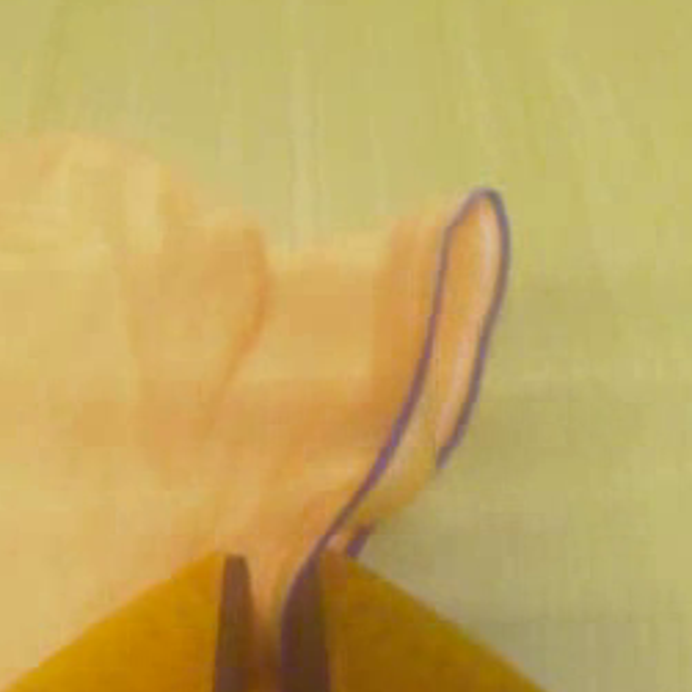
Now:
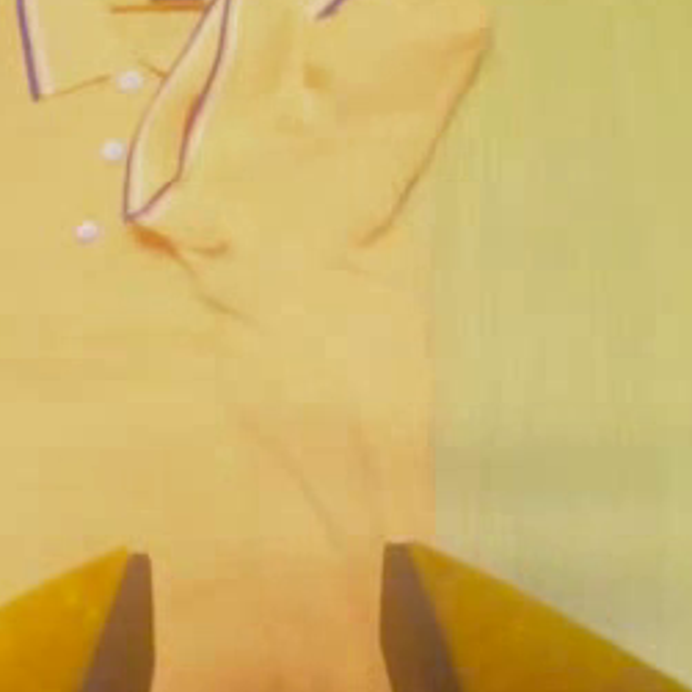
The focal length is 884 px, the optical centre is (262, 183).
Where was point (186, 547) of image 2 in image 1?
out of view
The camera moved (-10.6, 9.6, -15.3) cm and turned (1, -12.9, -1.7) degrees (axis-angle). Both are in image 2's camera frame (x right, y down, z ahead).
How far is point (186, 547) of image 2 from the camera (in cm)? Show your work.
Match in image 1: out of view, so can't triangulate
Estimated depth: about 21.9 cm
